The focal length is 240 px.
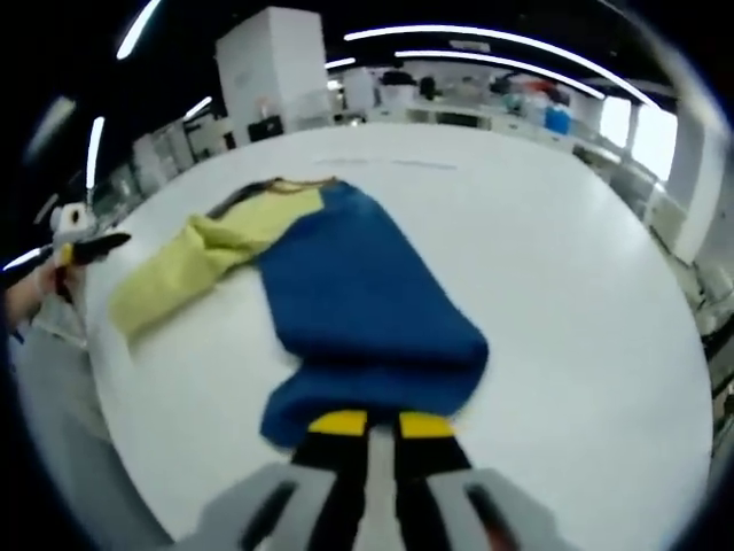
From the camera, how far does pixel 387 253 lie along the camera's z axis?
8.18 inches

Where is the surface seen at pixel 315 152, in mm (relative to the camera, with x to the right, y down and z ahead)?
(-165, -388, 548)

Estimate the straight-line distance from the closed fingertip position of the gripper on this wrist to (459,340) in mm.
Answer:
47

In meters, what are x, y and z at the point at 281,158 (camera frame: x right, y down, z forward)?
(-0.273, -0.392, 0.564)

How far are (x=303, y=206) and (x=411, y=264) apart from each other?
182 millimetres

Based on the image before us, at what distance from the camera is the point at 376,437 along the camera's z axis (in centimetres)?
11.2

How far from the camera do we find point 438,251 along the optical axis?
0.210 metres

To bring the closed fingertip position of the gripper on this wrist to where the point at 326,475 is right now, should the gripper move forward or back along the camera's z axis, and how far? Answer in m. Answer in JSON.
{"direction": "back", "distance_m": 0.074}

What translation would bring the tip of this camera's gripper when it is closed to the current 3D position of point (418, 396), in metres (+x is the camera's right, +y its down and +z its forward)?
(0.010, -0.002, -0.009)

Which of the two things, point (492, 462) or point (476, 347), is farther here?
point (476, 347)

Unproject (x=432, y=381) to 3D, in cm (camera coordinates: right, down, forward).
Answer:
(3.1, 4.7, 12.6)

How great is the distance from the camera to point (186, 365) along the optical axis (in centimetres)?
14.7

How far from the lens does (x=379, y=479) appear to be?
0.096 m

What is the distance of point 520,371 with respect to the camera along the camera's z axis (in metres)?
0.127

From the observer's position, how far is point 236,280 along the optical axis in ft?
0.687

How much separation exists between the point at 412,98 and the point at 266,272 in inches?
105.73

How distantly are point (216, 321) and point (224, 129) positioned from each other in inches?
173.99

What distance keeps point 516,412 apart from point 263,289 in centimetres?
21.4

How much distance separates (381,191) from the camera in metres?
0.310

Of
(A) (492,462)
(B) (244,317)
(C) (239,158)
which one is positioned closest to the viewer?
(A) (492,462)

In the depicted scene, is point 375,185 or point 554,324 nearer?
point 554,324

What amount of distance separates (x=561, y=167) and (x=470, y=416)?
0.685 m

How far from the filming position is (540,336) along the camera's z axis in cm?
14.1

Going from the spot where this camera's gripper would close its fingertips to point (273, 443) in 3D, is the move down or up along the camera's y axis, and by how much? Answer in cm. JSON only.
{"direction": "down", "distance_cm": 2.9}

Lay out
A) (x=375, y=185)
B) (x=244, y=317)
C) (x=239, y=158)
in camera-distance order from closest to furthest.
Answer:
1. (x=244, y=317)
2. (x=375, y=185)
3. (x=239, y=158)

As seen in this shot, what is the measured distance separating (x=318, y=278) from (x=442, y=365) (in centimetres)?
11.8
